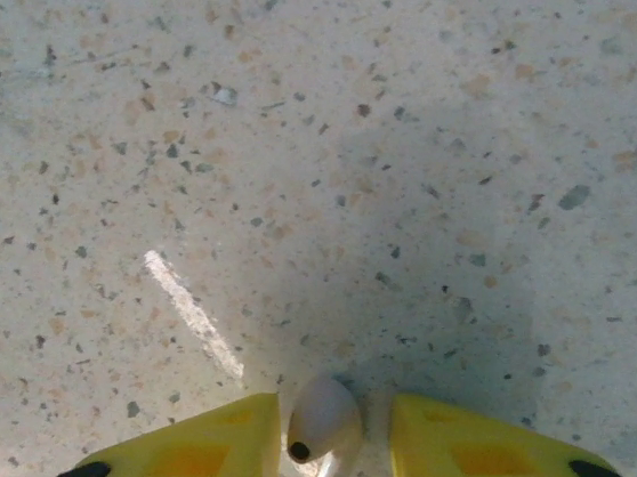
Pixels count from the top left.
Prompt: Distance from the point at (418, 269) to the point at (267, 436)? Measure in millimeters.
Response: 41 mm.

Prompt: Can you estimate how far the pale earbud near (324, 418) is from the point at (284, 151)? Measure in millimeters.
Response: 52 mm.

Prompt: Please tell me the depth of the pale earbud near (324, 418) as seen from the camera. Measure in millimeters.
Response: 85 mm.

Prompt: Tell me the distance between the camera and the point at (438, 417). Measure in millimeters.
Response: 77 mm.

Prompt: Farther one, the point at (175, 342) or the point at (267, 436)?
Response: The point at (175, 342).

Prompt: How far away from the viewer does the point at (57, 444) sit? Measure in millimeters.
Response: 112 mm.

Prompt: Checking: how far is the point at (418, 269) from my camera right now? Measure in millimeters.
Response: 87 mm.

